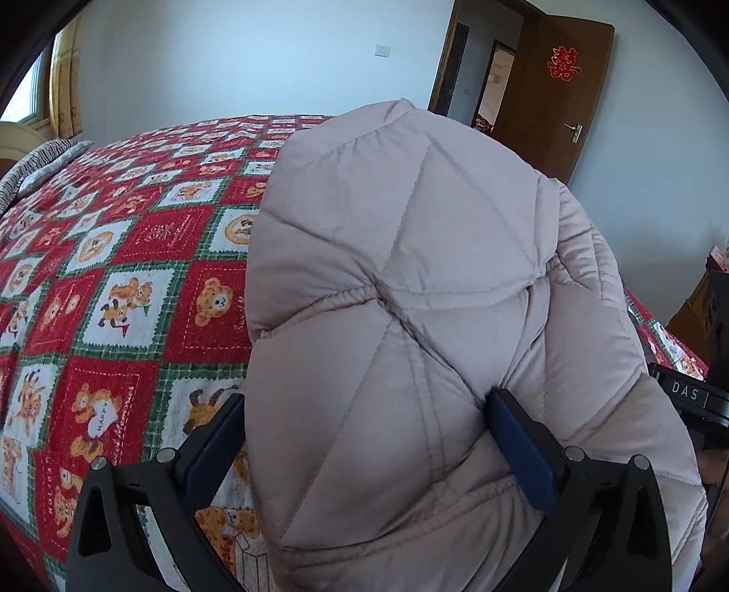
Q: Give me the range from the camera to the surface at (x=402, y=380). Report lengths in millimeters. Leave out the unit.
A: 97
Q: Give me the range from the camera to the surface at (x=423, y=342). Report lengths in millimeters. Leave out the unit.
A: 103
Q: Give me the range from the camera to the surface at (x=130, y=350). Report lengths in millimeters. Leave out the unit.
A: 136
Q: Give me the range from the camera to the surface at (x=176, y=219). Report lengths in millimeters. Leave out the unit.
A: 233
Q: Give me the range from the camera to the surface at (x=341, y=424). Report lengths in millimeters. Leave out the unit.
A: 90
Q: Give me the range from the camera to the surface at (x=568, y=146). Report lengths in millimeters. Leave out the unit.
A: 1334
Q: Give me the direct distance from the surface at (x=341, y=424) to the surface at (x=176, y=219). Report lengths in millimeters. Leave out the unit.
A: 276
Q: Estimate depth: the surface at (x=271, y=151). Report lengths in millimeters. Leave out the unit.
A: 440
